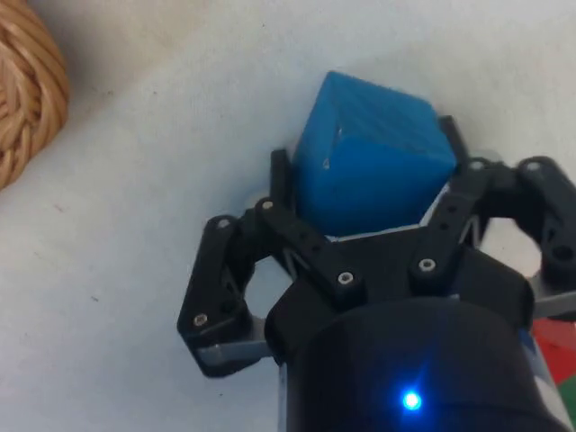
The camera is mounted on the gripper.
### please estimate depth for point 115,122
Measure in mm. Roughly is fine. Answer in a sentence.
That's 242 millimetres.

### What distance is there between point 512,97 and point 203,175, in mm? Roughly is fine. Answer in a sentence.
They're about 146 millimetres apart.

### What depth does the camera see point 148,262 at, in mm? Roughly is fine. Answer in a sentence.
Point 148,262 sits about 302 millimetres away.

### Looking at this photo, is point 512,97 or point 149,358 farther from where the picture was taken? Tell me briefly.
point 149,358

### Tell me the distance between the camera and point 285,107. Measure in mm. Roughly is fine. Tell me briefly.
About 242 millimetres from the camera.

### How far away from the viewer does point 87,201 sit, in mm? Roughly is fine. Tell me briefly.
About 271 millimetres from the camera.

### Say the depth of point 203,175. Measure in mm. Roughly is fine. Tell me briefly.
264 millimetres from the camera.

